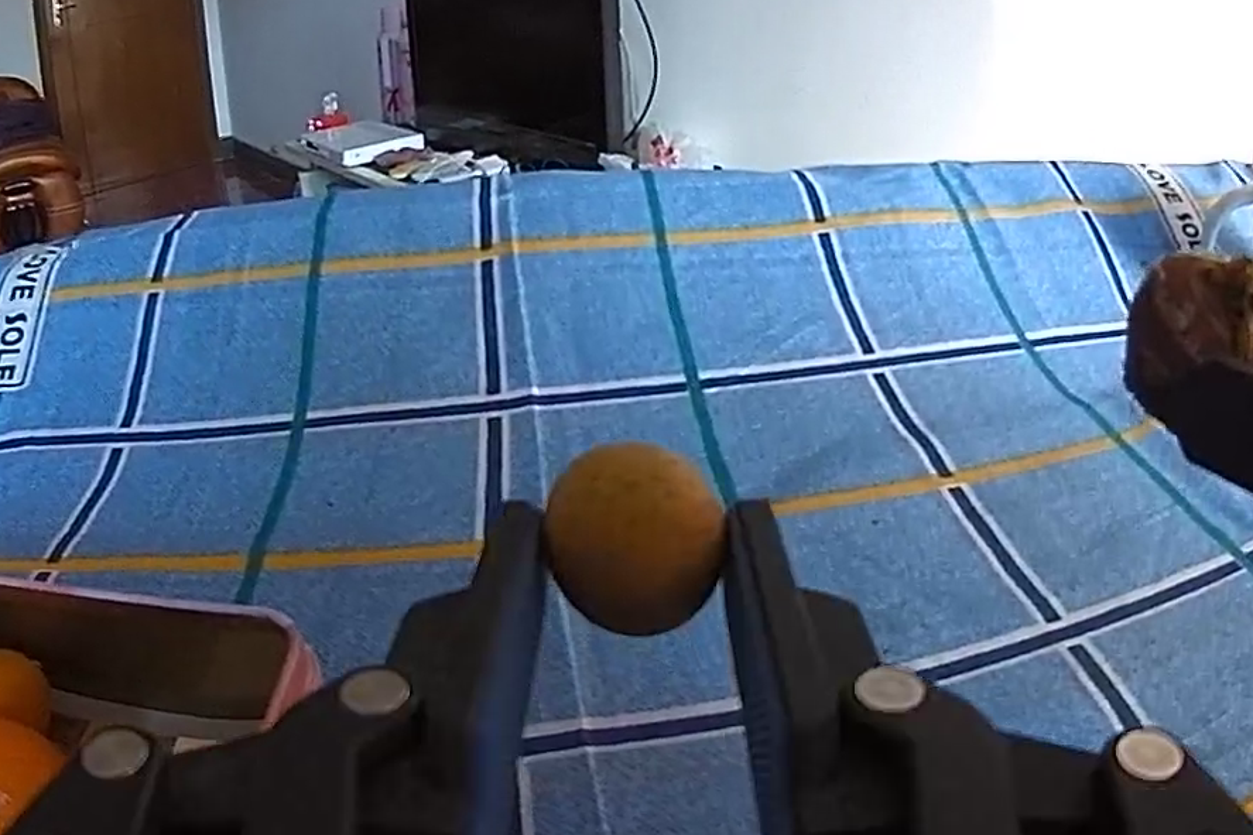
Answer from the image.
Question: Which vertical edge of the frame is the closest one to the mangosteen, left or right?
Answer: right

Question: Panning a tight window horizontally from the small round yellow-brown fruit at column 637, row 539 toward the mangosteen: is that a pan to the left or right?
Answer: right

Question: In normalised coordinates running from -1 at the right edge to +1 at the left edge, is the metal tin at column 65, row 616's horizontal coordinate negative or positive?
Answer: positive

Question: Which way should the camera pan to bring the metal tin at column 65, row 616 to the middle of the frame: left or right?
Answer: left

